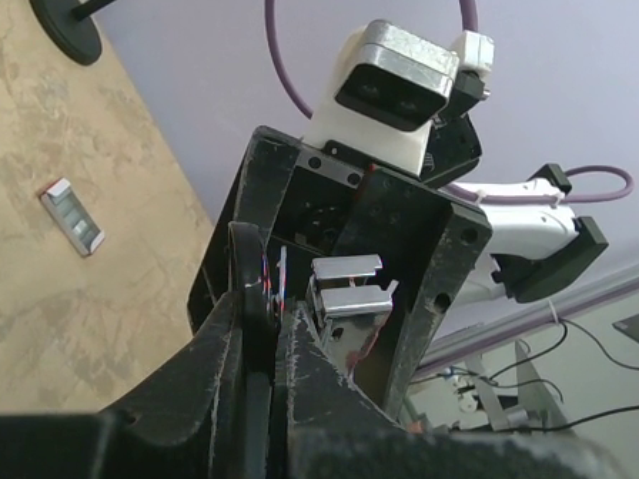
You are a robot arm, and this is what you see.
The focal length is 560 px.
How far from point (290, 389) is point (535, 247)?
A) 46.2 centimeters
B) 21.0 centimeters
A
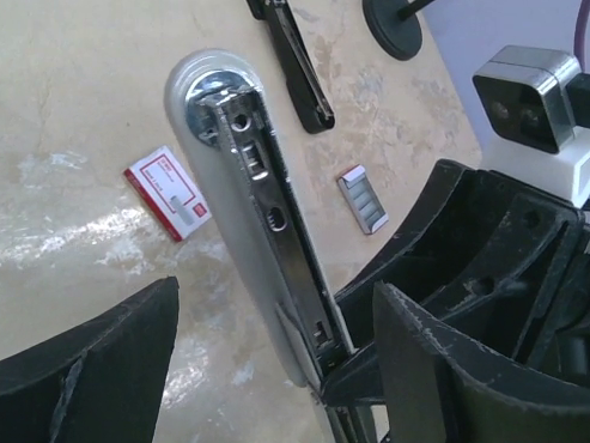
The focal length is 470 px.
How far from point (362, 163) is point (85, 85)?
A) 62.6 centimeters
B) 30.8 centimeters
B
